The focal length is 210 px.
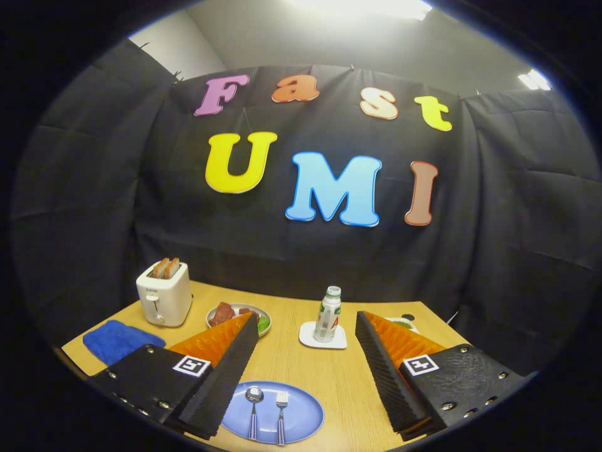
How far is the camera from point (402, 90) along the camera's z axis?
25.49 inches

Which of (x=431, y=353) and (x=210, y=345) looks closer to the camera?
(x=431, y=353)

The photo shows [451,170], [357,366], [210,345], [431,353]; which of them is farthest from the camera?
[451,170]

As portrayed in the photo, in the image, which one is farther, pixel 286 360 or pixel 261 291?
pixel 261 291

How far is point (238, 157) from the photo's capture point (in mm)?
742

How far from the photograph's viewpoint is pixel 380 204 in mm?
712

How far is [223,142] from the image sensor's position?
2.428 ft

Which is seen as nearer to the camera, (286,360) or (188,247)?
(286,360)

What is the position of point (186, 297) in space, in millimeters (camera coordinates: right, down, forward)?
(-379, 261, 562)

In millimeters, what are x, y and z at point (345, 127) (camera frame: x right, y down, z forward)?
(163, -433, 692)

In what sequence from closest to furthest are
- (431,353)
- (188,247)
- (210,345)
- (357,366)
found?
(431,353)
(210,345)
(357,366)
(188,247)

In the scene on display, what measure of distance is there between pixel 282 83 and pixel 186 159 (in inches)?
22.36

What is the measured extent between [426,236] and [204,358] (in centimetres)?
83.5

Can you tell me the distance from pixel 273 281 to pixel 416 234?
0.60m

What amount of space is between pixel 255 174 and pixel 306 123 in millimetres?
304

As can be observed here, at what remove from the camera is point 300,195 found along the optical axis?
732 millimetres

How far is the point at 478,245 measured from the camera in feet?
2.06

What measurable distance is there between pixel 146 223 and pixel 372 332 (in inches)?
42.95

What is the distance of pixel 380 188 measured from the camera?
2.315ft

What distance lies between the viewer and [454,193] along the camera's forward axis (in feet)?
2.17

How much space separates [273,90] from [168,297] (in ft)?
3.14

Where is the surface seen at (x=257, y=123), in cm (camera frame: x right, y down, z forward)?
(-17.9, -47.4, 72.1)

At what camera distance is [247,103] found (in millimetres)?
716
